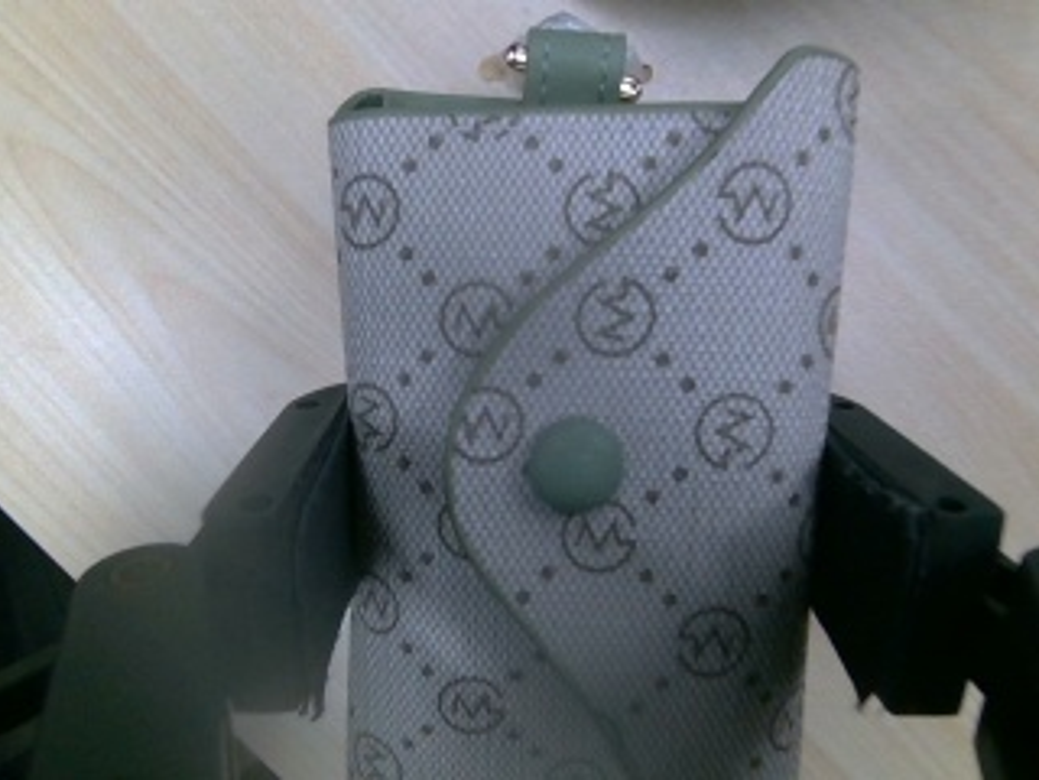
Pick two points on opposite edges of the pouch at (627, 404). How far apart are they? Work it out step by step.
Real size ≈ 5.1 cm
Endpoints: (349, 404), (826, 404)
Size in the image = 826 - 349 = 477 px
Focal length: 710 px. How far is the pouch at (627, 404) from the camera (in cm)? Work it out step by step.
Distance from the camera = focal length × real size / size in the image = 710 × 5.1 / 477 = 7.6 cm
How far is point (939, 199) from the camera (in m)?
0.140
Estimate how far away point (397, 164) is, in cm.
7.1
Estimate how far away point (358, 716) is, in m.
0.085
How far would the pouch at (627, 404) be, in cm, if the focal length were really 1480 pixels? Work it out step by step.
Distance from the camera = focal length × real size / size in the image = 1480 × 5.1 / 477 = 15.8 cm
